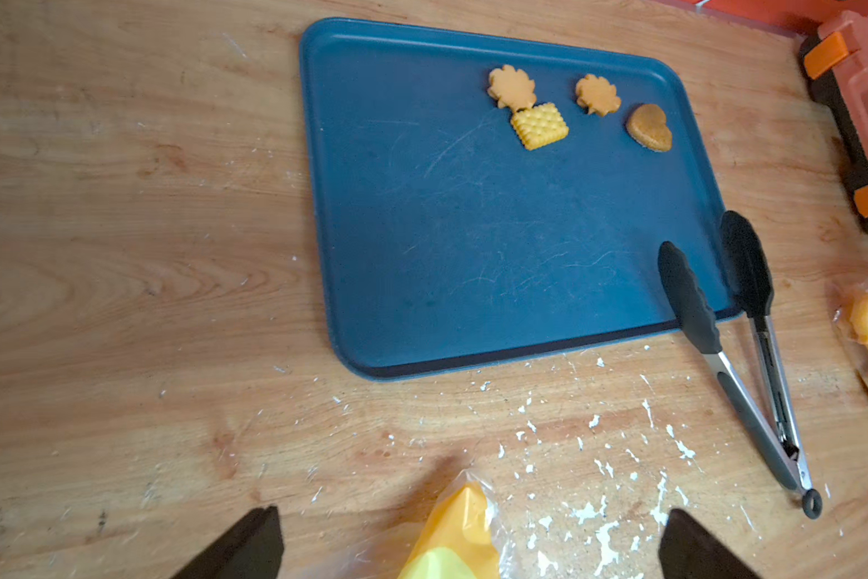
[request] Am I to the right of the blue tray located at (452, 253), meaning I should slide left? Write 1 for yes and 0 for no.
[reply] 1
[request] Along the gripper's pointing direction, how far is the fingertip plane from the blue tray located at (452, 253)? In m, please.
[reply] 0.213 m
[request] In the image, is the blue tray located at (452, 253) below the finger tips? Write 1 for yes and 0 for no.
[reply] 0
